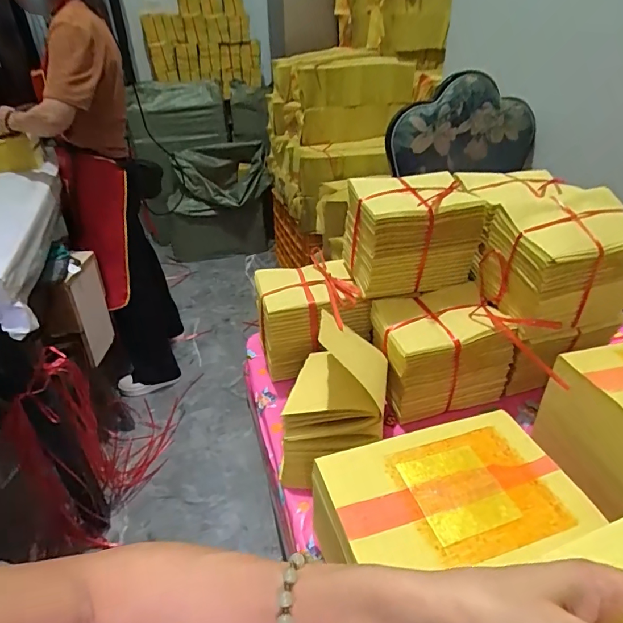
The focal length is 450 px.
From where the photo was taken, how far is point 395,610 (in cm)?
21.3

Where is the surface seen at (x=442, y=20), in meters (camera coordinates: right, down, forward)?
(0.591, -1.313, 2.049)

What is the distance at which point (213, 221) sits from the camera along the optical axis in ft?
8.13

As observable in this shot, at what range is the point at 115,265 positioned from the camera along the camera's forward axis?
1471 millimetres

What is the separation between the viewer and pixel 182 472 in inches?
56.90

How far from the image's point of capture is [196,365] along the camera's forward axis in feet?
6.12

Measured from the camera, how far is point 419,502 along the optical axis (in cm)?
43.1

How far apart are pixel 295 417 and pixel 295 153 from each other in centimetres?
166.5

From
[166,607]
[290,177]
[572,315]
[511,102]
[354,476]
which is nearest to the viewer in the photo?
[166,607]

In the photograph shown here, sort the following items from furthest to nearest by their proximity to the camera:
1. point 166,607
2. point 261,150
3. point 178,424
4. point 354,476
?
point 261,150
point 178,424
point 354,476
point 166,607

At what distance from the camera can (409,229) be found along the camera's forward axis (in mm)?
598

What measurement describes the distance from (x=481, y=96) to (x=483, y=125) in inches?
2.95

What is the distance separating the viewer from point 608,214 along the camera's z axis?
559mm

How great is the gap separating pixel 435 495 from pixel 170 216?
93.66 inches

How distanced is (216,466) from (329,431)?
105.1 centimetres

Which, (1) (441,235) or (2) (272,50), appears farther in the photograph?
(2) (272,50)

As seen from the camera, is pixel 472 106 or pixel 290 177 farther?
pixel 290 177

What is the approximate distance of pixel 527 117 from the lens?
1268mm

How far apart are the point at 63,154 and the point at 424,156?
1.09m

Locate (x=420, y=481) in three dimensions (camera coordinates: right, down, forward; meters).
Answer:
(0.108, 0.168, 0.449)

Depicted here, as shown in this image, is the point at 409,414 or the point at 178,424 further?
the point at 178,424

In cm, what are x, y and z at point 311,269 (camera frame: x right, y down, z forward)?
(0.0, -6.6, 72.1)

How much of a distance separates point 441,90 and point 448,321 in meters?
0.86
